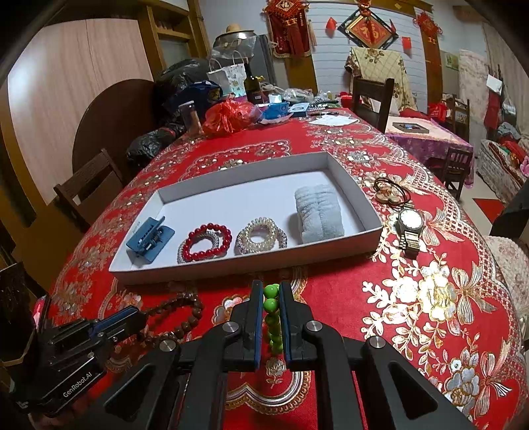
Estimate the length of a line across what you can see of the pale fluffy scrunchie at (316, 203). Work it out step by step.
Real size ≈ 4.7 cm
Edges: (298, 216), (340, 208)
Apparent size = √((340 - 298)² + (216 - 208)²) = 43 px
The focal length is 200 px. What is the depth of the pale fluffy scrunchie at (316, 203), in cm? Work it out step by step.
Depth = focal length · real size / apparent size = 200 · 4.7 / 43 = 21.9 cm
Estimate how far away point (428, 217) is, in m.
0.215
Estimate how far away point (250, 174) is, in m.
0.357
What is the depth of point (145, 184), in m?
0.529
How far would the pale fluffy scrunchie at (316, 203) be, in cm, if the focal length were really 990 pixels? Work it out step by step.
Depth = focal length · real size / apparent size = 990 · 4.7 / 43 = 108.2 cm
